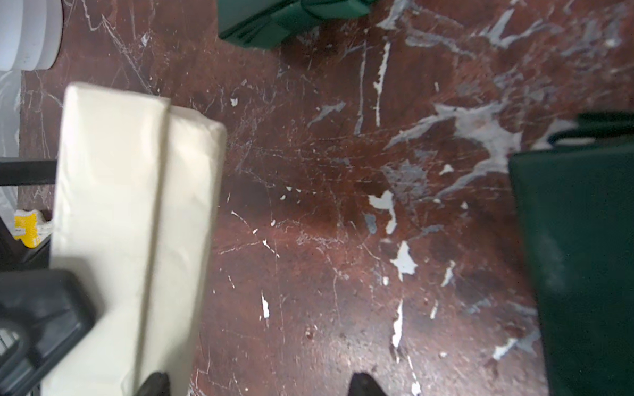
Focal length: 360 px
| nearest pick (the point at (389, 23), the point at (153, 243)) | The point at (153, 243) |
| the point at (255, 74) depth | 8 in |
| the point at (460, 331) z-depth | 6 in |
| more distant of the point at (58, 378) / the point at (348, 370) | The point at (348, 370) |
